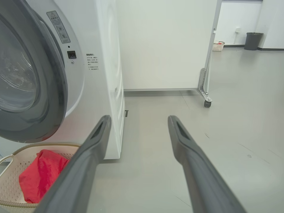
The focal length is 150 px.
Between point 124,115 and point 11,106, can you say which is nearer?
point 11,106

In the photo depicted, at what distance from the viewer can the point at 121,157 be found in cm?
67.6

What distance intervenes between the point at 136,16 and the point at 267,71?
1.744 m

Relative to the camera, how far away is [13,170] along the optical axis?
476mm

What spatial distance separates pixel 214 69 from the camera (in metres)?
1.864

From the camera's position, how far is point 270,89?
135.1 centimetres

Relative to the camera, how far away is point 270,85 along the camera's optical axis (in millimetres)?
1409

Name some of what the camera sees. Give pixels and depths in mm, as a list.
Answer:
- dark bin (253, 40): 3124 mm
- basket (1, 177): 425 mm

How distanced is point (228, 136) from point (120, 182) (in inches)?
24.99

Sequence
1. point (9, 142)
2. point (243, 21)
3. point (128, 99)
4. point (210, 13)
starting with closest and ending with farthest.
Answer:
point (9, 142)
point (210, 13)
point (128, 99)
point (243, 21)

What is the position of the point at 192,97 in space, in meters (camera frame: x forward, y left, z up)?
(1.214, -0.406, 0.073)

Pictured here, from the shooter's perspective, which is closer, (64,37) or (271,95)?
(64,37)

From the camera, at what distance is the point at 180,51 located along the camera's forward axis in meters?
1.061

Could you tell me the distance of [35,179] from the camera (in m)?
0.417

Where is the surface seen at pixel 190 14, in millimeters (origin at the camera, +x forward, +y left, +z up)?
(956, -305, 579)

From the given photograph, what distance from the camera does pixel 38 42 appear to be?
0.934 ft

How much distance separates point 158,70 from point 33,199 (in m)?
1.029

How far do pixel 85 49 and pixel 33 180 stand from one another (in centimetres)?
43.8
